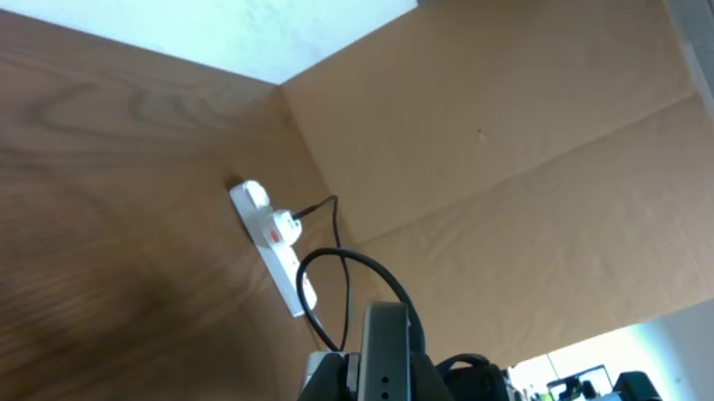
1. In this picture, how far from the camera is the spot at pixel (231, 208), in mm? Digits only.
642
2. How far does the spot at pixel (278, 26) lie from the point of view of this shot, in mm? Digits only.
750
3. Guess how far the spot at pixel (595, 78) is from the lens. [mm] Digits only.
876
